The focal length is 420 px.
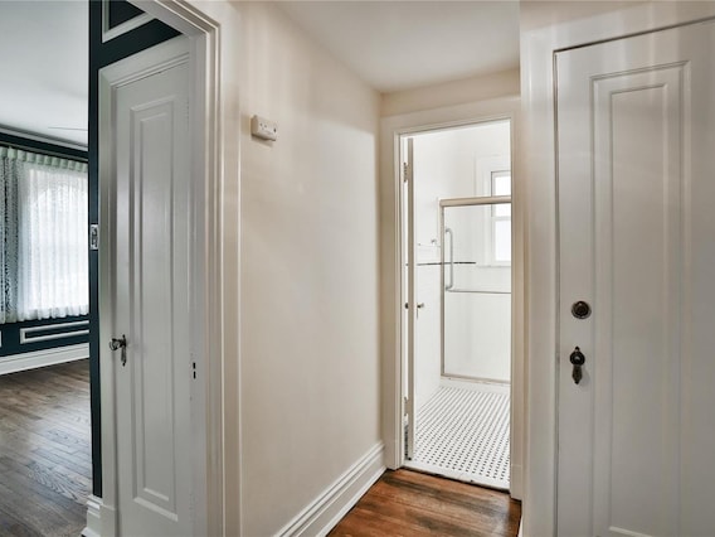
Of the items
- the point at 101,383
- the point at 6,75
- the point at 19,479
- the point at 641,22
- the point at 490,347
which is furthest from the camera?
the point at 490,347

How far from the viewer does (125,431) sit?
1831 millimetres

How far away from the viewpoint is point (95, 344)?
1.98 m

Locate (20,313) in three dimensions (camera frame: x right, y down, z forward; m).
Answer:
(-3.78, 0.50, 4.70)

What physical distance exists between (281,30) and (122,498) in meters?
2.15

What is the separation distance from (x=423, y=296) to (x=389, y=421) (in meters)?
1.29

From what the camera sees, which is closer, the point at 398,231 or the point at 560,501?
the point at 560,501

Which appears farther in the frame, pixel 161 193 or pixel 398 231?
pixel 398 231

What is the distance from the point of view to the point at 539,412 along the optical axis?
5.39 feet

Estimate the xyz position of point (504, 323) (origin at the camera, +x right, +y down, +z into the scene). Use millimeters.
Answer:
(1439, 539, 4199)

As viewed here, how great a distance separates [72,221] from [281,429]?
4829mm

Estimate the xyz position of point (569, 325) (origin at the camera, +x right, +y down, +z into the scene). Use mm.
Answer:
(790, 214, 1598)

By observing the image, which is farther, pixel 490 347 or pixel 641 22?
pixel 490 347

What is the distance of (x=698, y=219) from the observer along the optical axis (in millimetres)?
1424

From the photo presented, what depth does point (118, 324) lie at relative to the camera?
6.05 feet

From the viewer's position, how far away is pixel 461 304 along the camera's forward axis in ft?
14.4

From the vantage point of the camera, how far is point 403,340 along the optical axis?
277 centimetres

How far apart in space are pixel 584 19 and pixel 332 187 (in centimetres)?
125

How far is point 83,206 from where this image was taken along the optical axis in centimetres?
533

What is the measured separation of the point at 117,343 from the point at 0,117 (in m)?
4.07

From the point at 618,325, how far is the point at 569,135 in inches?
28.0

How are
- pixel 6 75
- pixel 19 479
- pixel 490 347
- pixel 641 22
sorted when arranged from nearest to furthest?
pixel 641 22, pixel 19 479, pixel 6 75, pixel 490 347

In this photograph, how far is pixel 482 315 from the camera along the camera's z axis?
4.32 m
